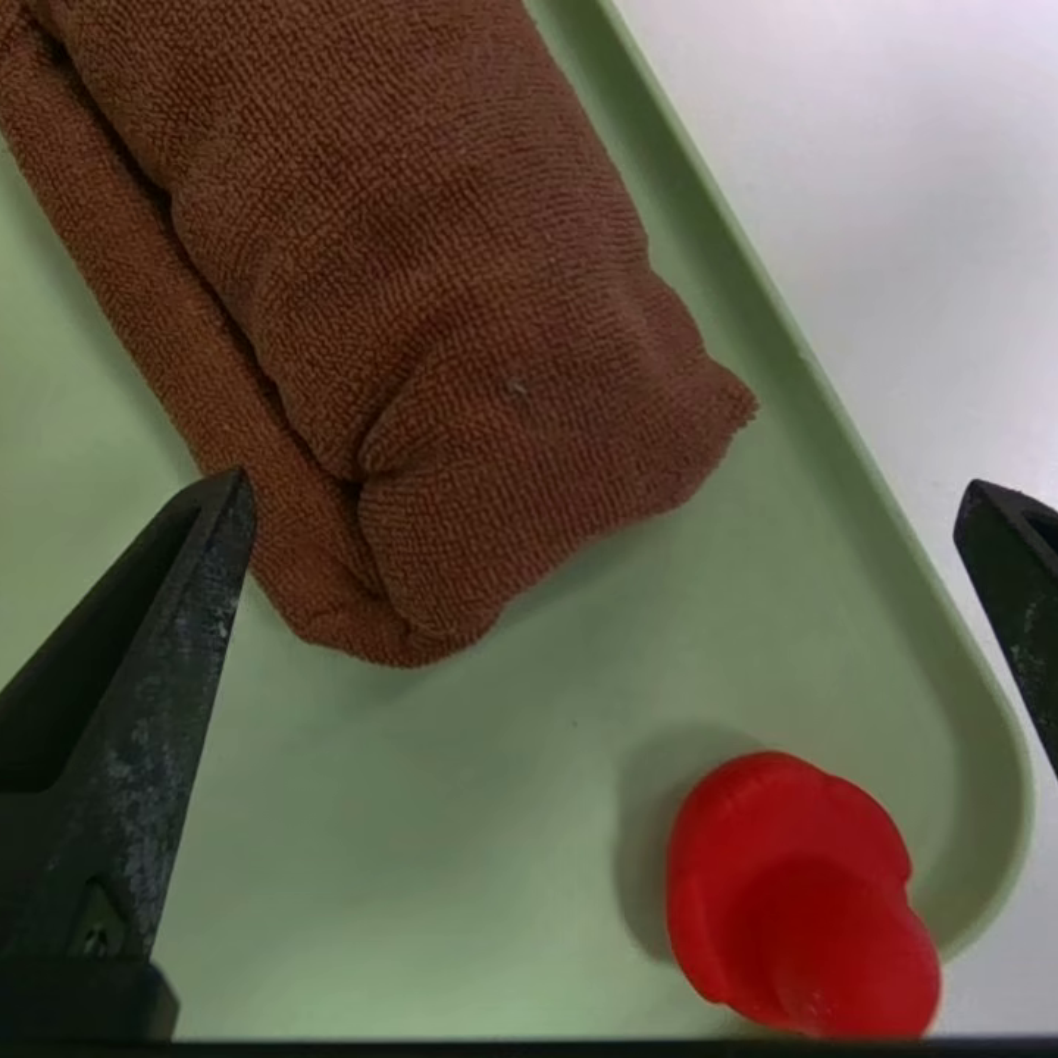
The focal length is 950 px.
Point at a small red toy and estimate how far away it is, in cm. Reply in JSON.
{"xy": [795, 927], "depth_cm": 15.5}
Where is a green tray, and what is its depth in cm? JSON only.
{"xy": [416, 891], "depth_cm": 17.7}
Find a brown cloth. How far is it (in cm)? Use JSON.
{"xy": [318, 171], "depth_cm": 12.8}
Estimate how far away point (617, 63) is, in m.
0.195
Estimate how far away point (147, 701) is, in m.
0.086
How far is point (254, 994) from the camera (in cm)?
17.2
